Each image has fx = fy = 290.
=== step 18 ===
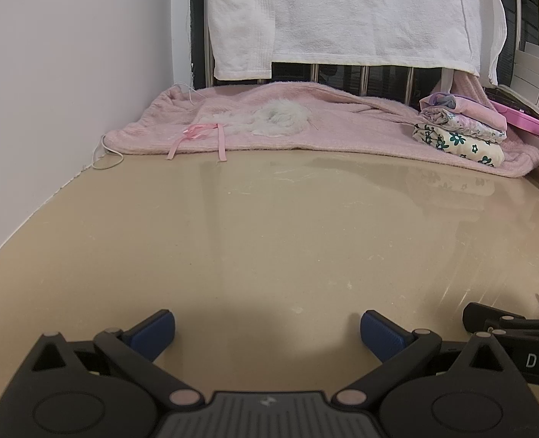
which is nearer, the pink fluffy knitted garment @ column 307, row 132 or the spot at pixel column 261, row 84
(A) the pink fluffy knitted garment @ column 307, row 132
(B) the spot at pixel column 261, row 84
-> A
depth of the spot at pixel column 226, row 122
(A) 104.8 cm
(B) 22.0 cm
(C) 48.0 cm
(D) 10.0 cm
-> C
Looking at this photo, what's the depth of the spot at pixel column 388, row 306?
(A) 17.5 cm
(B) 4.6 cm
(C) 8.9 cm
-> A
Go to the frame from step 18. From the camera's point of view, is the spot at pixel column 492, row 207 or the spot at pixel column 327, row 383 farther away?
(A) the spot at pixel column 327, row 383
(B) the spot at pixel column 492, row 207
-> B
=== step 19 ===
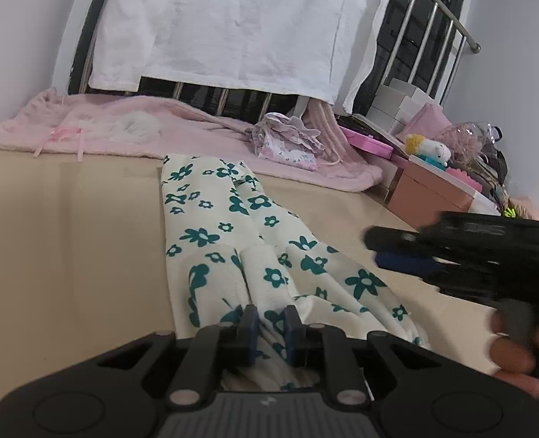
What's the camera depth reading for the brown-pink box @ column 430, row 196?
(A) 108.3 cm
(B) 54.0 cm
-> B
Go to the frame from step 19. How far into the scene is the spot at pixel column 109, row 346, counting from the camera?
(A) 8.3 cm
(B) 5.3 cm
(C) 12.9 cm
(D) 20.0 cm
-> C
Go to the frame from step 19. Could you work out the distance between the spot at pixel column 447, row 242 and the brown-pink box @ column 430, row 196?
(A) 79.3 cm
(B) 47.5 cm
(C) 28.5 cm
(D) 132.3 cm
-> B
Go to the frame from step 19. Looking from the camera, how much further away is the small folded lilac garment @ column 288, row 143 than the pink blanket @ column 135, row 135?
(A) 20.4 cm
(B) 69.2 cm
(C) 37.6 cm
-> A
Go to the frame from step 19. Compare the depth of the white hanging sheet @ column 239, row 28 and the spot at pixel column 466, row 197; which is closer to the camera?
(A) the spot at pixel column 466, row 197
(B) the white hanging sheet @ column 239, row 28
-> A
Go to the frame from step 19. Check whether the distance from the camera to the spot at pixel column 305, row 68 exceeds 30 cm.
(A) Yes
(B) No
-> A
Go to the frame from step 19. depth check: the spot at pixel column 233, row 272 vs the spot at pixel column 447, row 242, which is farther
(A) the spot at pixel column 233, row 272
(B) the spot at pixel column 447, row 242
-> A
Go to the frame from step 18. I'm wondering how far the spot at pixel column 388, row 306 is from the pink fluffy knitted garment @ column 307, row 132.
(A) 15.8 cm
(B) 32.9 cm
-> B
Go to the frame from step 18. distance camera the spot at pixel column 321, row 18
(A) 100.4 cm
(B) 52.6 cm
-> B
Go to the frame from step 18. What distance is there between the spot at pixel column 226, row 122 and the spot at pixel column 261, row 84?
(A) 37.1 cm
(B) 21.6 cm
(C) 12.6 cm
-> B
